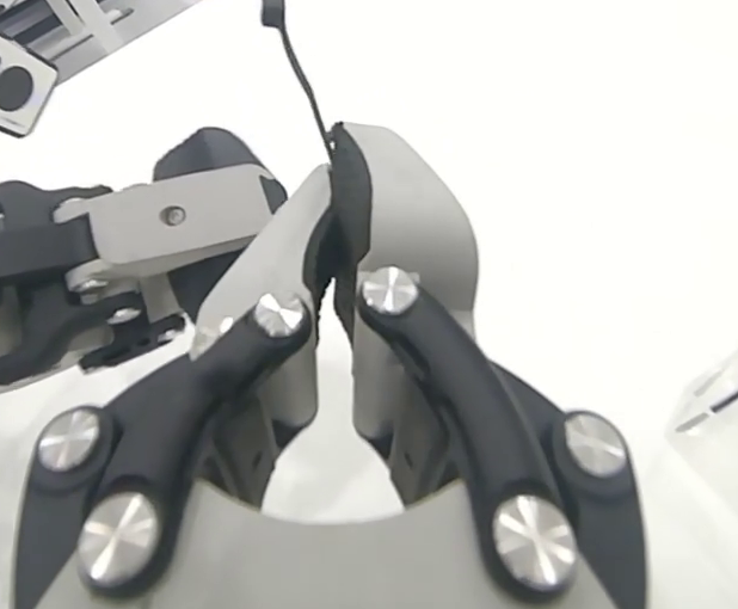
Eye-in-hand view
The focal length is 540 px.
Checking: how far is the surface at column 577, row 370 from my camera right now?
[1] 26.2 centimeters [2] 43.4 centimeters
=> 1
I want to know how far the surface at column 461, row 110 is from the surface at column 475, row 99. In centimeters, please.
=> 1.5 centimeters
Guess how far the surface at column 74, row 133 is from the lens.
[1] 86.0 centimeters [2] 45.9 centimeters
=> 2
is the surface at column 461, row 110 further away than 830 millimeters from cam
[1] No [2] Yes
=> 1
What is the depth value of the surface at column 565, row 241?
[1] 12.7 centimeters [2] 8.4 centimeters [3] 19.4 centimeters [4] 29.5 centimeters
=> 4
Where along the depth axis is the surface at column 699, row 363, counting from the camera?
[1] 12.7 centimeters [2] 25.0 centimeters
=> 2
